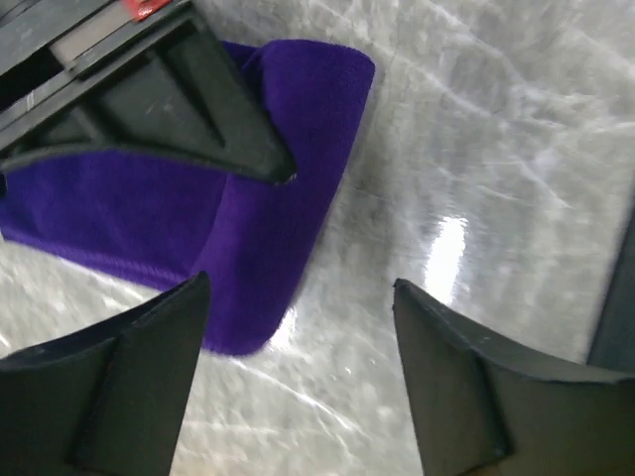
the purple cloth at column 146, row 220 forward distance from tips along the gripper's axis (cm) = 8
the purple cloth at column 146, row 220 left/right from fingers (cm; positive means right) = -10
